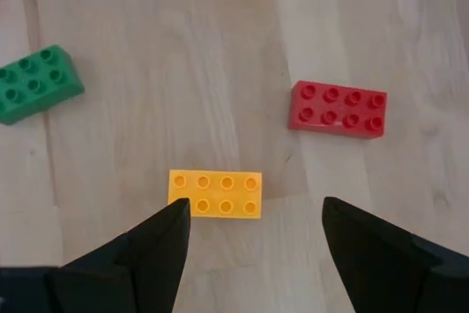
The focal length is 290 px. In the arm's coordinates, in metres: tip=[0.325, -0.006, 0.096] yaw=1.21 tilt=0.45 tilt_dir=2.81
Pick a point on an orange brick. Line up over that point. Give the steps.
Orange brick: pixel (214, 194)
Where the gripper would land: (244, 199)
Gap right in the image ≈ -0.019 m
Gap up in the image ≈ 0.003 m
Image right, in the arm's axes = (cos(yaw), sin(yaw)) = (cos(1.21), sin(1.21)) = (0.353, 0.936)
Image up, in the arm's axes = (-sin(yaw), cos(yaw)) = (-0.936, 0.353)
Move = gap right · image right + gap up · image up = -0.019 · (0.353, 0.936) + 0.003 · (-0.936, 0.353) = (-0.010, -0.017) m
Goal = tip + move = (0.325, -0.006) + (-0.010, -0.017) = (0.315, -0.023) m
Distance to move = √((-0.010)² + (-0.017)²) = 0.01972 m
Lined up already (within 0.02 m)? 0.01972 < 0.02, so yes
